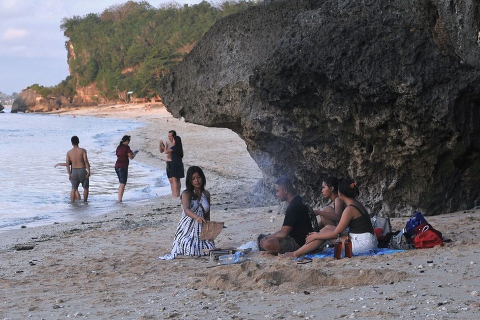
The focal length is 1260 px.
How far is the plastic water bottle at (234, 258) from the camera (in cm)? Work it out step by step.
Edges: (218, 261), (247, 258)
True size ≈ 31.4 cm
Size in the image = √((247 − 218)² + (261 − 258)²) = 29 px
Depth = focal length × true size / size in the image = 1260 × 31.4 / 29 = 1364.3 cm
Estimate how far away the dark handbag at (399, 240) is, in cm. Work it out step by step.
Edges: (388, 244), (413, 244)
True size ≈ 26.0 cm
Size in the image = 413 − 388 = 25 px
Depth = focal length × true size / size in the image = 1260 × 26.0 / 25 = 1310.4 cm
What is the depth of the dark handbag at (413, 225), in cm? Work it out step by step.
Edges: (405, 231), (423, 215)
True size ≈ 25.6 cm
Size in the image = √((423 − 405)² + (231 − 215)²) = 24 px
Depth = focal length × true size / size in the image = 1260 × 25.6 / 24 = 1344.0 cm
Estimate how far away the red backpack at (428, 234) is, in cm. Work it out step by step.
Edges: (413, 240), (443, 240)
True size ≈ 30.7 cm
Size in the image = 443 − 413 = 30 px
Depth = focal length × true size / size in the image = 1260 × 30.7 / 30 = 1289.4 cm
